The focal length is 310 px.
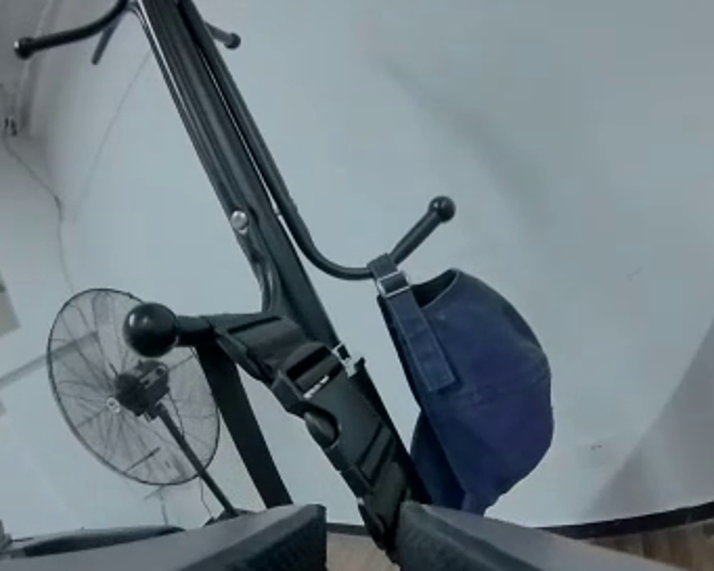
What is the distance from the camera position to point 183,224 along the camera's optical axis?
109.0 cm

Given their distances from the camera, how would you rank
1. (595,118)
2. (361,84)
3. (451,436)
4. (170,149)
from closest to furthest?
1. (451,436)
2. (595,118)
3. (361,84)
4. (170,149)

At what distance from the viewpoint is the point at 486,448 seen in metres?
0.213

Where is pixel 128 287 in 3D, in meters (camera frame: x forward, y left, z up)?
(1.365, 1.110, 0.028)

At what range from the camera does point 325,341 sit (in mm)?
236

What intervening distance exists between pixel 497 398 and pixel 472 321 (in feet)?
0.207

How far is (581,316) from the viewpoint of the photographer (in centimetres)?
62.6

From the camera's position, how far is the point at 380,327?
33.24 inches

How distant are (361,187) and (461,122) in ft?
0.882

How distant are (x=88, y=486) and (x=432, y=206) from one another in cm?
262.5

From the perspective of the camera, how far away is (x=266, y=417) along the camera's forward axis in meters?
1.183

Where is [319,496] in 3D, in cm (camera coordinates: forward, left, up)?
(118.9, 16.7, -92.2)

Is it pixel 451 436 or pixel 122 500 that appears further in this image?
pixel 122 500

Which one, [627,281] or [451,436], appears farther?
[627,281]

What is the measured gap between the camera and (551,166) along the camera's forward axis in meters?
0.594

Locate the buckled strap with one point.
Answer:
(325,398)

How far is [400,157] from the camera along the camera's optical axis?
71.6 cm

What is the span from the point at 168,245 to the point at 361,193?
2.748ft
